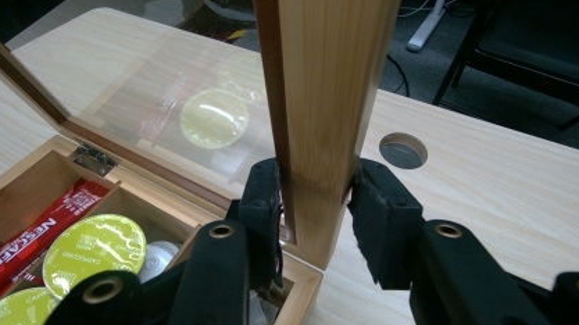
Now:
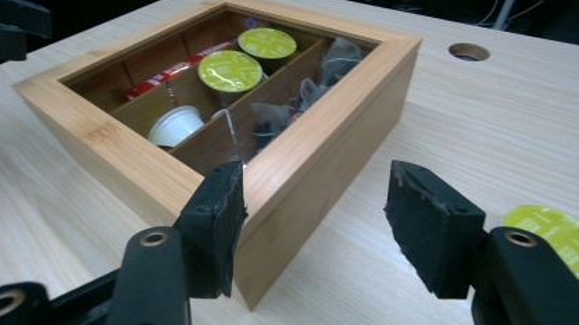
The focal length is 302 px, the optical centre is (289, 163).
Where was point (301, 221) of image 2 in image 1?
out of view
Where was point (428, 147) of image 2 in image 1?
out of view
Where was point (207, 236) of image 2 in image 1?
on the gripper
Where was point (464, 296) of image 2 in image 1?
on the gripper
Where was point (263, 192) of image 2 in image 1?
out of view
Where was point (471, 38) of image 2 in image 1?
[405, 121]
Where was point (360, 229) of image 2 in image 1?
out of view
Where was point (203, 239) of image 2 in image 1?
on the gripper
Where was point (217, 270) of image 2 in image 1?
on the gripper
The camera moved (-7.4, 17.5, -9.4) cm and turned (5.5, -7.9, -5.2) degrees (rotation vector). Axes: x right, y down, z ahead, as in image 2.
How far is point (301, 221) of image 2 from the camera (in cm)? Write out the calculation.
Same point in image 1: out of view, so can't triangulate
Depth ~ 19.5 cm
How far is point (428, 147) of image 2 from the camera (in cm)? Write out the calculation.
Same point in image 1: out of view, so can't triangulate
Depth ~ 27.9 cm
